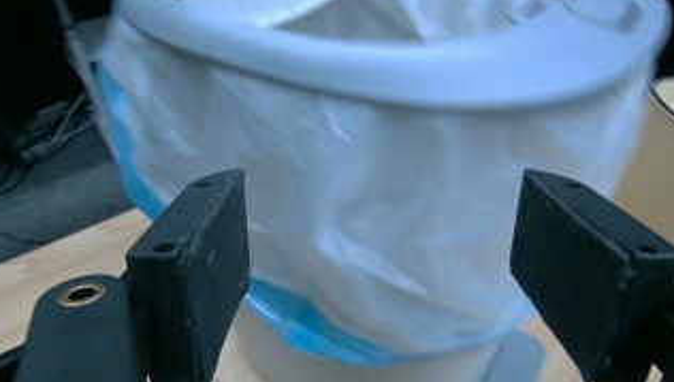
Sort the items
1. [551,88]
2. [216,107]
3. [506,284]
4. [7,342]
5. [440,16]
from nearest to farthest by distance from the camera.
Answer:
[551,88] → [216,107] → [506,284] → [440,16] → [7,342]

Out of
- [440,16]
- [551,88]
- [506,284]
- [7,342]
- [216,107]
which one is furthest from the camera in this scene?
[7,342]

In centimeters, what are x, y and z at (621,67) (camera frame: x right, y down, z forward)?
(8.2, -3.5, 13.2)

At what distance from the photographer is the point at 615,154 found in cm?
15.9

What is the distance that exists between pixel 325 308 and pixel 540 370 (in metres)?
0.190

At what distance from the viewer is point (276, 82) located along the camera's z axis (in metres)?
0.136

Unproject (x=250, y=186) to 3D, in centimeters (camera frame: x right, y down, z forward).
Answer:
(-2.9, -0.1, 15.6)

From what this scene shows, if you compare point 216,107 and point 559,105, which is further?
point 216,107

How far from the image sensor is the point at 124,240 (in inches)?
17.04

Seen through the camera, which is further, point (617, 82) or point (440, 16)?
point (440, 16)

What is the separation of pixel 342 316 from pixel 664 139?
31.6 cm

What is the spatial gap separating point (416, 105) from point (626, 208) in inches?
14.13

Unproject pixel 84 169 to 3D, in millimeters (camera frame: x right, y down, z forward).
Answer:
(-914, -76, 1701)

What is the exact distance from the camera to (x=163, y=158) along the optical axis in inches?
6.98

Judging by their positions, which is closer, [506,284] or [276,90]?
[276,90]

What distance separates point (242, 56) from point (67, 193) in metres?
1.710

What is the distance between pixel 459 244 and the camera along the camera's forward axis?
0.149 meters

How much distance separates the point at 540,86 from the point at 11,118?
2237 mm

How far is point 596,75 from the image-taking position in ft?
0.419

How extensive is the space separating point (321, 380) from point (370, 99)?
193 mm

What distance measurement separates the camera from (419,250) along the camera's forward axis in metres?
0.149

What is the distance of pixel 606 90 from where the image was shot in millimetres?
130

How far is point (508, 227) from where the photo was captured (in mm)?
151
